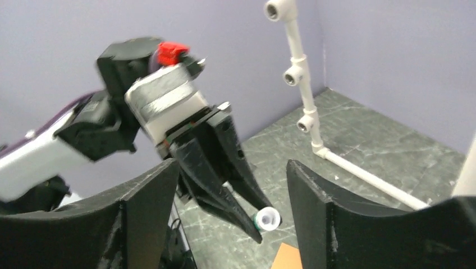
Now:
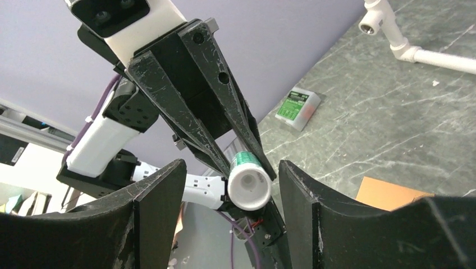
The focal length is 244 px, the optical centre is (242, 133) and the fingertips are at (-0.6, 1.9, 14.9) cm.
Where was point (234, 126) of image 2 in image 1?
[252, 191]
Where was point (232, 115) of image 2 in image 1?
[250, 183]
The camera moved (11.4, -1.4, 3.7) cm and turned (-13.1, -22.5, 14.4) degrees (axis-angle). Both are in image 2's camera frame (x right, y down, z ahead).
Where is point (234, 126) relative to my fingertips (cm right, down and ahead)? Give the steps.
Match in image 1: (252, 191)
Lens distortion: small
Corrected for the turn = (252, 191) rotated by (13.1, 22.5, -14.4) degrees = (361, 120)
Disparity in x = 361 − 234 = 127 px
Pixels from centre = 361 − 242 = 119 px
Depth = (focal length × move right − pixels from centre × move ahead) / disparity = (244 × 11.4 − 119 × 3.7) / 127 = (2781.6 − 440.3) / 127 = 2341.3 / 127 = 18.4 cm
Right of the camera = (x − centre x) × depth / focal length = (234 − 242) × 18.4 / 244 = -0.6 cm
Down from the camera = (y − centre y) × depth / focal length = (126 − 133) × 18.4 / 244 = -0.5 cm
Offset = (right, down, depth) − fingertips = (-0.6, -0.5, 18.4) − (-0.6, 1.9, 14.9) = (0.0, -2.4, 3.5) cm
If I closed now, would that point be between the fingertips? no
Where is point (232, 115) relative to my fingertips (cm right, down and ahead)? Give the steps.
Match in image 1: (250, 183)
Lens distortion: small
Corrected for the turn = (250, 183) rotated by (13.1, 22.5, -14.4) degrees = (357, 112)
Disparity in x = 357 − 232 = 125 px
Pixels from centre = 357 − 242 = 115 px
Depth = (focal length × move right − pixels from centre × move ahead) / disparity = (244 × 11.4 − 115 × 3.7) / 125 = (2781.6 − 425.5) / 125 = 2356.1 / 125 = 18.8 cm
Right of the camera = (x − centre x) × depth / focal length = (232 − 242) × 18.8 / 244 = -0.8 cm
Down from the camera = (y − centre y) × depth / focal length = (115 − 133) × 18.8 / 244 = -1.4 cm
Offset = (right, down, depth) − fingertips = (-0.8, -1.4, 18.8) − (-0.6, 1.9, 14.9) = (-0.2, -3.3, 3.9) cm
If I closed now, would that point be between the fingertips? no
